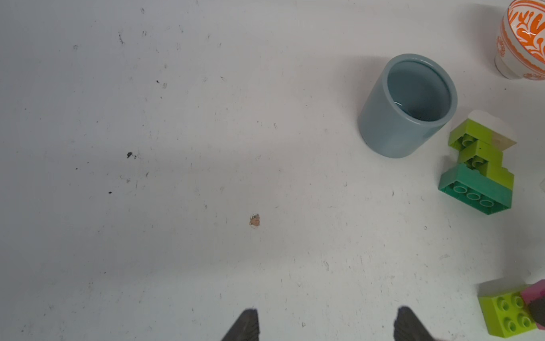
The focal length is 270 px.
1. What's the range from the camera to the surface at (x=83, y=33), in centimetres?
31.9
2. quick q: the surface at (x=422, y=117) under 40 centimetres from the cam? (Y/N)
Y
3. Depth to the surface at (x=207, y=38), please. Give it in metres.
0.327
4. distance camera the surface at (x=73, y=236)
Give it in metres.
0.248
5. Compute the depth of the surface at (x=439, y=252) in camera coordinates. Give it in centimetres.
25.4
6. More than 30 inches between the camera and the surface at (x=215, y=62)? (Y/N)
N
